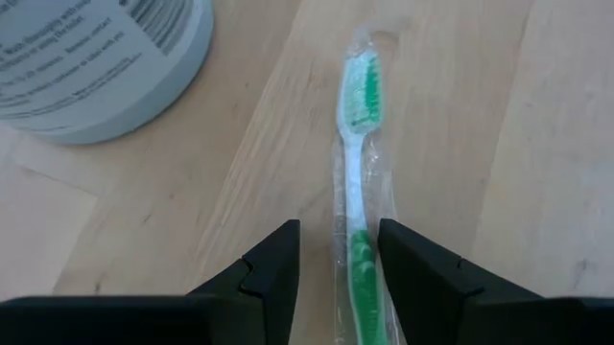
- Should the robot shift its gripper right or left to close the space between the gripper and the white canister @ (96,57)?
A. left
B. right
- A
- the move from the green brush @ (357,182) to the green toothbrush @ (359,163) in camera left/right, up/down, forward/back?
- right by 1 millimeter, up by 7 millimeters and forward by 2 millimeters
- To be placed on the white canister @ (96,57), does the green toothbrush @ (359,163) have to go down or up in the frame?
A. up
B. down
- A
